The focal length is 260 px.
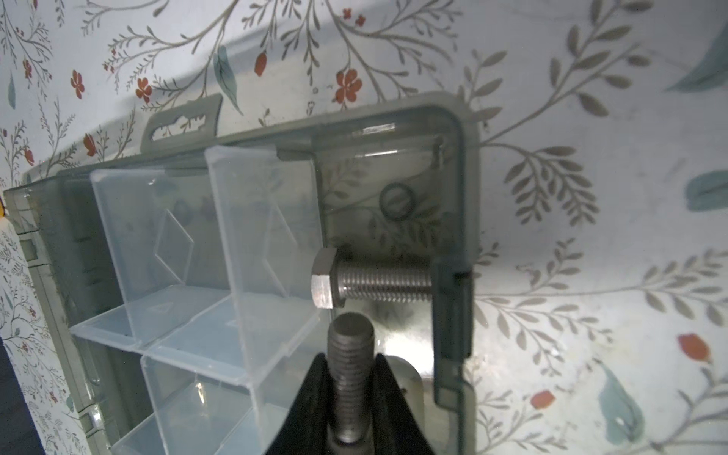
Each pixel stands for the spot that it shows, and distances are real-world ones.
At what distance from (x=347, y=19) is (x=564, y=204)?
0.349 ft

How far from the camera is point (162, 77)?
0.152 m

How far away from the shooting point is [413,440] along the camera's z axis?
0.198ft

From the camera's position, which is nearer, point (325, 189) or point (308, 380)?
point (308, 380)

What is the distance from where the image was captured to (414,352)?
123 mm

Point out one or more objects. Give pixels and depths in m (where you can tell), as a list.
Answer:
- silver screw (374,281): 0.104 m
- dark screw (351,338)

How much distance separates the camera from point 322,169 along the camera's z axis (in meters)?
0.122

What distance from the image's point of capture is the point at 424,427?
129 mm

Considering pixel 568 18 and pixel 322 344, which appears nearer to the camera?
pixel 568 18

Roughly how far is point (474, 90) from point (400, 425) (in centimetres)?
10.3

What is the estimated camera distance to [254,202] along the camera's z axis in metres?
0.085

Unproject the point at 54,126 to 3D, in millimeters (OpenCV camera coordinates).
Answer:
(-243, -74, 209)

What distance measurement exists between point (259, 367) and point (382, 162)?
0.086m

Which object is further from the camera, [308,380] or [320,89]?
[320,89]

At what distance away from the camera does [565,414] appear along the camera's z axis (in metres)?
0.104

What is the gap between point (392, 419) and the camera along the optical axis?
0.066m

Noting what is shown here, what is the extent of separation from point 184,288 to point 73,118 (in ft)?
0.598

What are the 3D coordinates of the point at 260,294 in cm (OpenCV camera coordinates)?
(-3.1, 2.3, 8.6)
